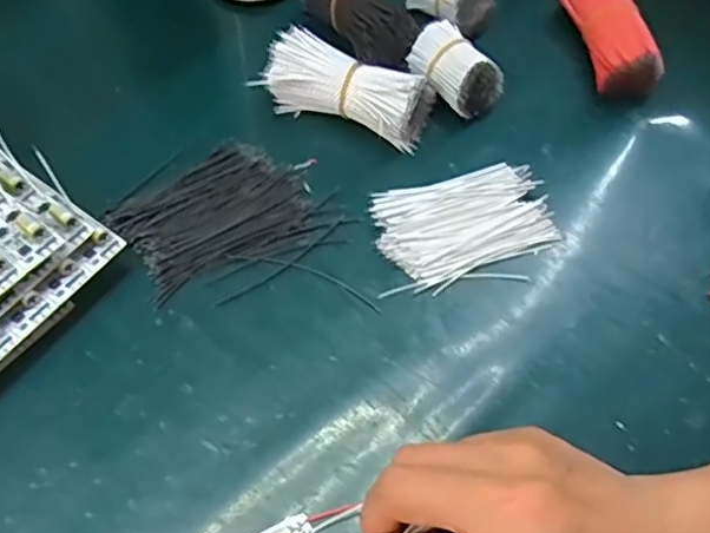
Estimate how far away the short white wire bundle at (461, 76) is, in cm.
40.3
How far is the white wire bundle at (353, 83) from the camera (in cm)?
39.4
